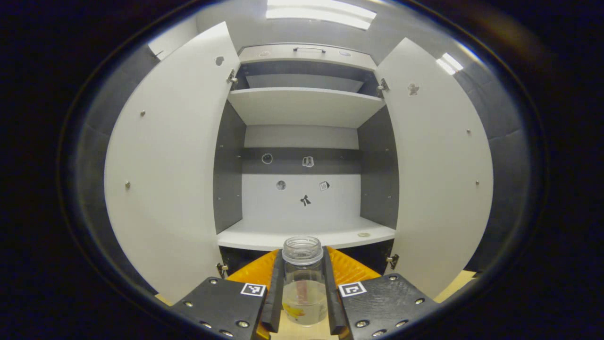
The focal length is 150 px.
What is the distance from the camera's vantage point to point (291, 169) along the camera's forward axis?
2.011 feet

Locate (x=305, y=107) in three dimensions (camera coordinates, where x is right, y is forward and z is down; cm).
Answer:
(1.4, 48.0, -25.7)

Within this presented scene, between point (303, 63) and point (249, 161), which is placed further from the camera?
point (249, 161)

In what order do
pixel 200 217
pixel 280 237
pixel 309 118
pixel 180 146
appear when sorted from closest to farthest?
pixel 180 146, pixel 200 217, pixel 280 237, pixel 309 118

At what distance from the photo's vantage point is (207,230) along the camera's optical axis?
0.274 metres

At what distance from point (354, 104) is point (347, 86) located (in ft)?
0.633

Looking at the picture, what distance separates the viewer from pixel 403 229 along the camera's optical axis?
0.310 metres

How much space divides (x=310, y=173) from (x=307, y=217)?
210 millimetres

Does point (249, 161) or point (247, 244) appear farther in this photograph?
point (249, 161)

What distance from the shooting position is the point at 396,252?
0.308m

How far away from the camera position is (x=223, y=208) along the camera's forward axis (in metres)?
0.390

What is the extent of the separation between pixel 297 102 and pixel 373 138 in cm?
31.2

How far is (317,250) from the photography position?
120 millimetres

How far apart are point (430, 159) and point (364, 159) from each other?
0.355 meters

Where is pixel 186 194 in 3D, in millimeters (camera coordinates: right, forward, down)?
(-209, 215, 46)

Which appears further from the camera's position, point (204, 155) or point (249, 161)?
point (249, 161)

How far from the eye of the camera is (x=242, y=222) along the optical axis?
20.78 inches

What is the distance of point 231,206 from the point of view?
18.33 inches

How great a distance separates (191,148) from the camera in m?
0.230

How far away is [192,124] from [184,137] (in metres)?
0.038

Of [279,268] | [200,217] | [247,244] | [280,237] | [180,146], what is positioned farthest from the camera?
[280,237]

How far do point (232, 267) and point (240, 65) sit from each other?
76.8 cm

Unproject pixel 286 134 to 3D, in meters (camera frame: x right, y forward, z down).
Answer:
(-0.062, 0.628, -0.187)
